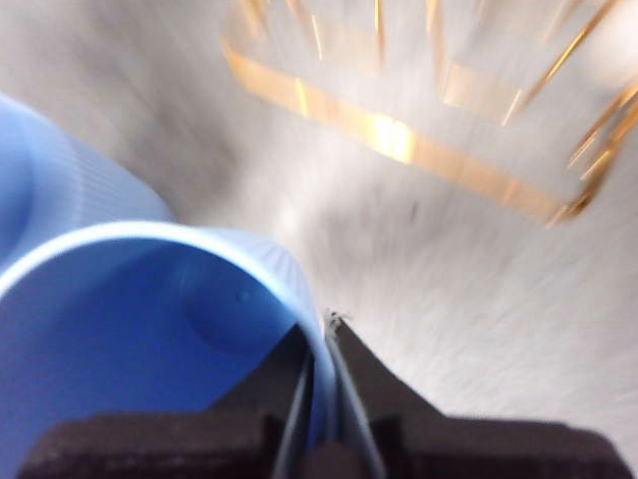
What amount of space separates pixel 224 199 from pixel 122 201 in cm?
7.0

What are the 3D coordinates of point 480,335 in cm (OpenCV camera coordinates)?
(9.0, 5.4, 25.6)

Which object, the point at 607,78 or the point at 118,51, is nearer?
the point at 607,78

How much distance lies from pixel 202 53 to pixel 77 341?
0.720ft

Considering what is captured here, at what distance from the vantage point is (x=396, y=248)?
0.879ft

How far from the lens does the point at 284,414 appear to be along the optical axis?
79mm

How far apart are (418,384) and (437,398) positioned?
0.013 meters

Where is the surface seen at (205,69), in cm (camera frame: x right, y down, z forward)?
(-7.3, -10.9, 29.7)

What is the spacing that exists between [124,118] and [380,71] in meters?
0.170

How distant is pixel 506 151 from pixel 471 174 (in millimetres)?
23

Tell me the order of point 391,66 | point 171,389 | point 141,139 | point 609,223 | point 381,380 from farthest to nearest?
point 141,139
point 391,66
point 609,223
point 171,389
point 381,380

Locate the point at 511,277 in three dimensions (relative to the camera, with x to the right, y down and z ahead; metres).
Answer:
(0.107, 0.021, 0.255)

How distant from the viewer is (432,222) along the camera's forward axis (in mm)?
265

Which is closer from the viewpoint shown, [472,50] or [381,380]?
[381,380]

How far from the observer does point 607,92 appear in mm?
249

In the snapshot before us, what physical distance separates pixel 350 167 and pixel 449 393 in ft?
0.466

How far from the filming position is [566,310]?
9.77 inches

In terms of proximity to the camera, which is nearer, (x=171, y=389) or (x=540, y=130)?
(x=171, y=389)

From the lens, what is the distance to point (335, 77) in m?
0.281

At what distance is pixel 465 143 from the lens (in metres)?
0.264

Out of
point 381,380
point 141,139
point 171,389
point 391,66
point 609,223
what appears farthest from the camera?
point 141,139

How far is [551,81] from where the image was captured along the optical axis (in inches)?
10.07

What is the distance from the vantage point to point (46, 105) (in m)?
0.321
